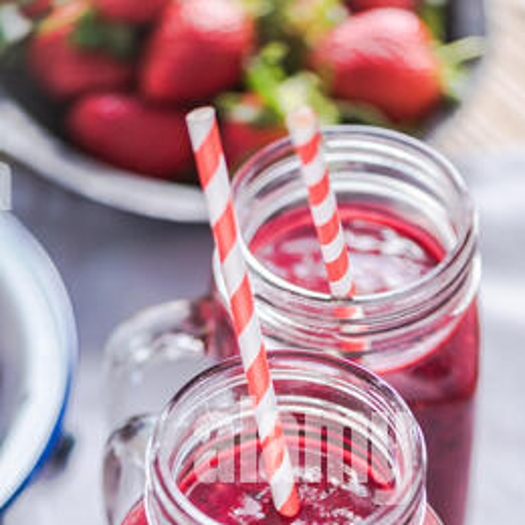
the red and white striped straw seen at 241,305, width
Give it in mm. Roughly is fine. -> 5
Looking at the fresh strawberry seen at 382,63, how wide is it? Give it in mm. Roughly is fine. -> 33
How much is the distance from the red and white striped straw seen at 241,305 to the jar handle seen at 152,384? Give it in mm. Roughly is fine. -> 121
